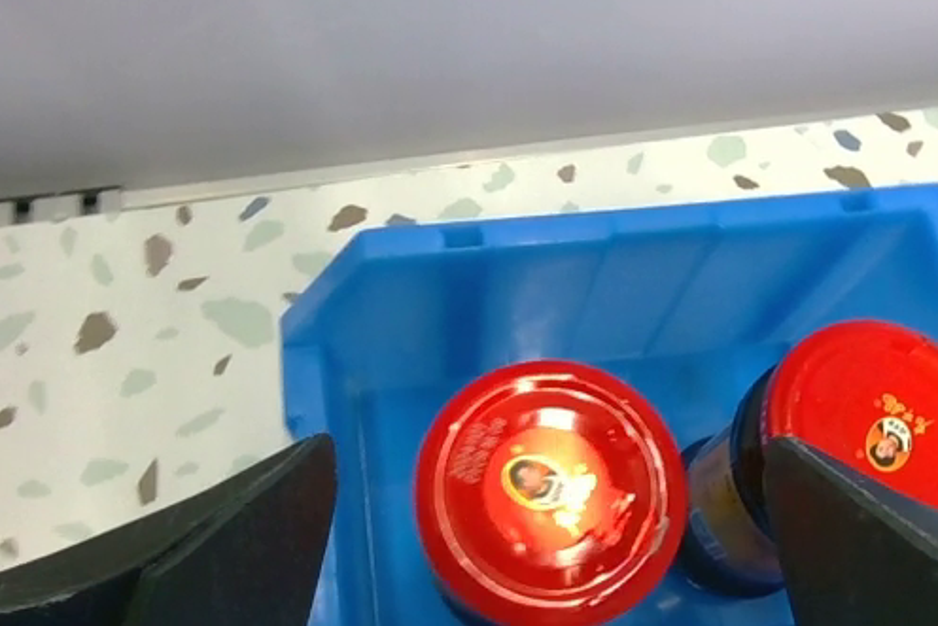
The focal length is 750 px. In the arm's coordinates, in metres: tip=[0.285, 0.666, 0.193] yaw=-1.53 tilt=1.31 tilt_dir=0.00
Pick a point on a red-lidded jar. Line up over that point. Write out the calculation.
Red-lidded jar: at (551, 494)
Where the gripper would land: (532, 492)
Gap right in the picture ≈ 0.004 m
Gap up in the picture ≈ 0.000 m
Picture right, in the arm's axes = (cos(yaw), sin(yaw)) = (cos(-1.53), sin(-1.53)) = (0.041, -0.999)
Picture up, in the arm's axes = (-sin(yaw), cos(yaw)) = (0.999, 0.041)
Move = gap right * picture right + gap up * picture up = 0.004 * (0.041, -0.999) + 0.000 * (0.999, 0.041) = (0.000, -0.004) m
Target = tip + move = (0.285, 0.666) + (0.000, -0.004) = (0.285, 0.662) m
Distance to move = sqrt(0.000^2 + (-0.004)^2) = 0.004 m
Lined up before the move (within 0.02 m)? 0.004 < 0.02, so yes
